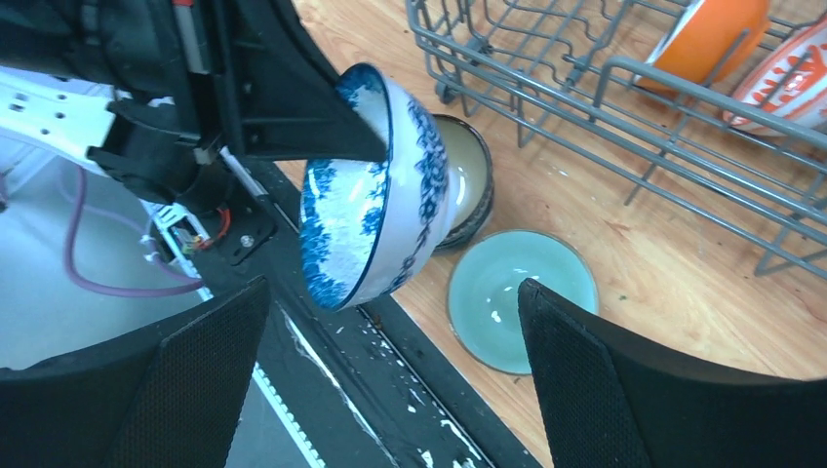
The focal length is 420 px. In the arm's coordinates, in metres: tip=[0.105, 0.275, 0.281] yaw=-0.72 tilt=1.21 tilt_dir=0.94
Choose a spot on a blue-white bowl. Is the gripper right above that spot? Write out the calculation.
Blue-white bowl: pixel (391, 243)
Going straight down, the gripper lands at: (464, 338)
Gap right in the image ≈ -0.003 m
Gap up in the image ≈ 0.019 m
Image right, in the arm's axes = (cos(yaw), sin(yaw)) = (cos(-0.72), sin(-0.72)) = (0.752, -0.659)
Image up, in the arm's axes = (-sin(yaw), cos(yaw)) = (0.659, 0.752)
Move = gap right · image right + gap up · image up = -0.003 · (0.752, -0.659) + 0.019 · (0.659, 0.752) = (0.010, 0.016) m
New position = tip + move = (0.105, 0.275) + (0.010, 0.016) = (0.115, 0.291) m
Length of the move = √(0.010² + 0.016²) = 0.019 m
Lined up (within 0.02 m)? 0.019 < 0.02, so yes
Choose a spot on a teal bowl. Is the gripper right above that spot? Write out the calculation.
Teal bowl: pixel (515, 255)
Going straight down, the gripper lands at: (464, 338)
Gap right in the image ≈ 0.044 m
Gap up in the image ≈ 0.071 m
Image right, in the arm's axes = (cos(yaw), sin(yaw)) = (cos(-0.72), sin(-0.72)) = (0.752, -0.659)
Image up, in the arm's axes = (-sin(yaw), cos(yaw)) = (0.659, 0.752)
Move = gap right · image right + gap up · image up = 0.044 · (0.752, -0.659) + 0.071 · (0.659, 0.752) = (0.080, 0.024) m
New position = tip + move = (0.105, 0.275) + (0.080, 0.024) = (0.185, 0.299) m
Length of the move = √(0.080² + 0.024²) = 0.084 m
Lined up (within 0.02 m)? 0.084 ≥ 0.02, so no
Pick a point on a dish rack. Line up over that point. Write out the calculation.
Dish rack: pixel (535, 58)
Going straight down, the gripper lands at: (464, 338)
Gap right in the image ≈ 0.086 m
Gap up in the image ≈ 0.301 m
Image right, in the arm's axes = (cos(yaw), sin(yaw)) = (cos(-0.72), sin(-0.72)) = (0.752, -0.659)
Image up, in the arm's axes = (-sin(yaw), cos(yaw)) = (0.659, 0.752)
Move = gap right · image right + gap up · image up = 0.086 · (0.752, -0.659) + 0.301 · (0.659, 0.752) = (0.263, 0.170) m
New position = tip + move = (0.105, 0.275) + (0.263, 0.170) = (0.368, 0.445) m
Length of the move = √(0.263² + 0.170²) = 0.313 m
Lined up before moving (within 0.02 m)? 0.313 ≥ 0.02, so no
